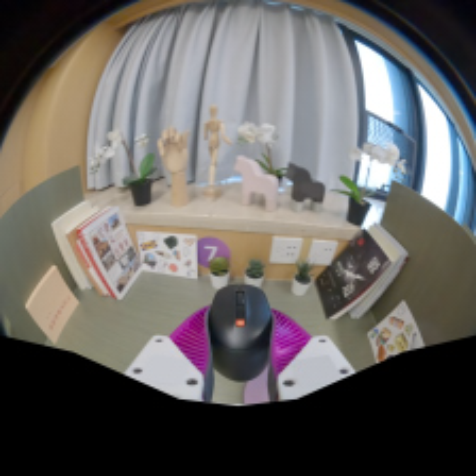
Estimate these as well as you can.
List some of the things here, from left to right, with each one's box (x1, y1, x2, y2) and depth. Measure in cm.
beige notebook: [66, 230, 108, 295], 41.0 cm
red and white book: [74, 240, 110, 295], 39.0 cm
red and white book: [76, 206, 140, 300], 43.4 cm
white orchid plant: [89, 130, 155, 187], 44.4 cm
sticker sheet: [136, 232, 198, 278], 57.1 cm
wooden mannequin figure: [157, 128, 189, 206], 47.6 cm
wooden mannequin figure: [204, 104, 232, 198], 54.2 cm
small potted plant: [208, 257, 230, 289], 53.5 cm
pink horse figurine: [234, 155, 278, 210], 54.0 cm
white orchid plant: [238, 121, 287, 178], 54.0 cm
small potted plant: [244, 259, 266, 287], 54.2 cm
black horse figurine: [287, 164, 325, 210], 53.9 cm
small potted plant: [291, 261, 314, 295], 54.3 cm
black book: [317, 230, 391, 319], 44.4 cm
small potted plant: [334, 176, 374, 225], 49.6 cm

